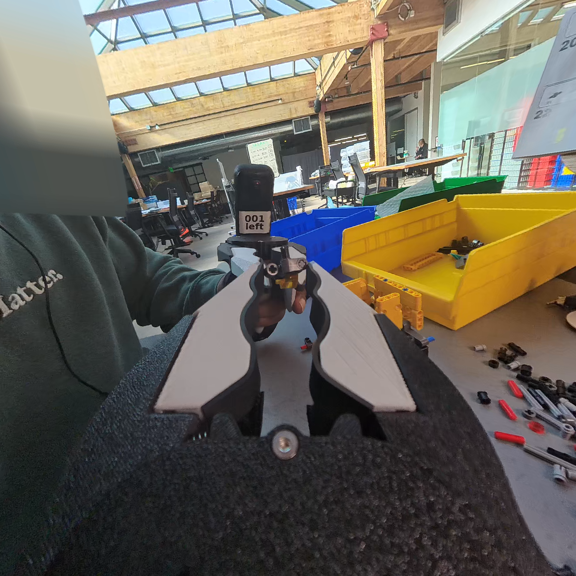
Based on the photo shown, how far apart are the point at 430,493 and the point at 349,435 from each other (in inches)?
0.68

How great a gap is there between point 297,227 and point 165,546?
686 millimetres

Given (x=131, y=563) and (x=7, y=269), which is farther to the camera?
(x=7, y=269)

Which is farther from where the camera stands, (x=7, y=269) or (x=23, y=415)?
(x=7, y=269)

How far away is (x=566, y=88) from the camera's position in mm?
236

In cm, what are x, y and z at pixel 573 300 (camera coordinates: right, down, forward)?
(32.2, 1.4, 27.3)

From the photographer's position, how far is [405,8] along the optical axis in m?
4.196

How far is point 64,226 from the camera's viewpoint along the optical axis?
0.851ft

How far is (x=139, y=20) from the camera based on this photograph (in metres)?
4.372

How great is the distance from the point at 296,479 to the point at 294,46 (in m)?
5.765

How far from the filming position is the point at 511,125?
385.6 centimetres

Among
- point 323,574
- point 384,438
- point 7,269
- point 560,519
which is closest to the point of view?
point 323,574

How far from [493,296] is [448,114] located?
21.033ft

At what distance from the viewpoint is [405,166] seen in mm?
2890

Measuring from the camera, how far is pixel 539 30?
11.005 feet

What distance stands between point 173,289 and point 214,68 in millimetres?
5276

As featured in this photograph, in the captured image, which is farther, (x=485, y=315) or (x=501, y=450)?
(x=485, y=315)

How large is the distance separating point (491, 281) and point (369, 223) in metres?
0.207

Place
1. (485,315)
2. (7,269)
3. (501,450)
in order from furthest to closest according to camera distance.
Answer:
(485,315), (7,269), (501,450)

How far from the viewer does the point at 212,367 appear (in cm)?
7.3

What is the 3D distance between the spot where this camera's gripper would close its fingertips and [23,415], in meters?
0.214

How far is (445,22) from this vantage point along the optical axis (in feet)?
13.839

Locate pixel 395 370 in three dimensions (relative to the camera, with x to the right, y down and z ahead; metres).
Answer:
(0.032, 0.025, 0.072)

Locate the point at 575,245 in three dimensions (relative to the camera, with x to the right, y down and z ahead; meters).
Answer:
(0.384, -0.057, 0.323)

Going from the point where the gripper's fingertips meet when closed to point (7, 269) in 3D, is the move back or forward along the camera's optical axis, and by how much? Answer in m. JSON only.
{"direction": "forward", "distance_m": 0.043}

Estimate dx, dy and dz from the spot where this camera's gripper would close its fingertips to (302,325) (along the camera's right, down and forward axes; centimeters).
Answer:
(2.2, 7.0, 20.7)

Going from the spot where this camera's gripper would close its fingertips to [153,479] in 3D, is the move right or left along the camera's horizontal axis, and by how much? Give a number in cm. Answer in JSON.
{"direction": "left", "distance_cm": 2.6}
